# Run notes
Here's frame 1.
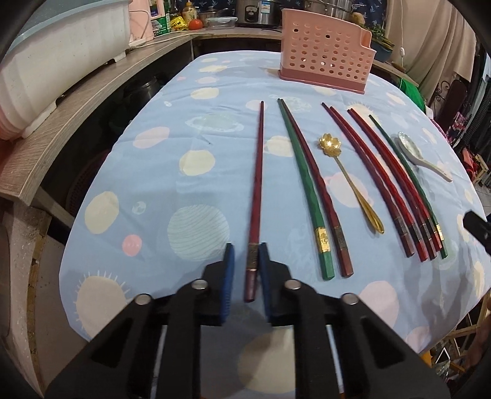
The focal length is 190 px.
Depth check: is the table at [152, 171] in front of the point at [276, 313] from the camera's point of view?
no
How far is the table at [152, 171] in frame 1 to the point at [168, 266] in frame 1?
~3.8 inches
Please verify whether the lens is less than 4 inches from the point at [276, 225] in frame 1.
no
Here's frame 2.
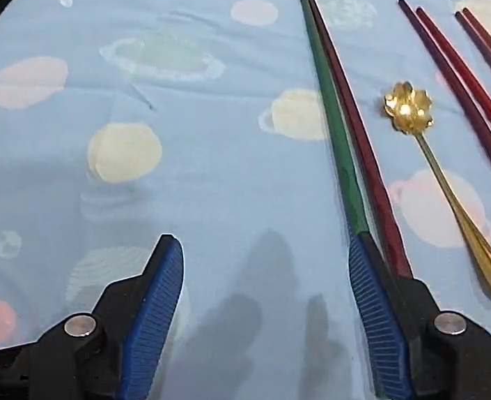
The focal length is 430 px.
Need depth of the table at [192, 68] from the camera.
~8.7 inches
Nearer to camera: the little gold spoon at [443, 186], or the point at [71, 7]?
the little gold spoon at [443, 186]
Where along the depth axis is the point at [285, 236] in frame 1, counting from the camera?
~5.4 inches
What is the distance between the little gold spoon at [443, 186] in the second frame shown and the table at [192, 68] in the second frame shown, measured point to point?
~5.6 inches
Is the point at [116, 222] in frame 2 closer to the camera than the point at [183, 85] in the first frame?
yes
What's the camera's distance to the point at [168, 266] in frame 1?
~4.8 inches
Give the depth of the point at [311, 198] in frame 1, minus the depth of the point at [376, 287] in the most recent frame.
2.1 inches
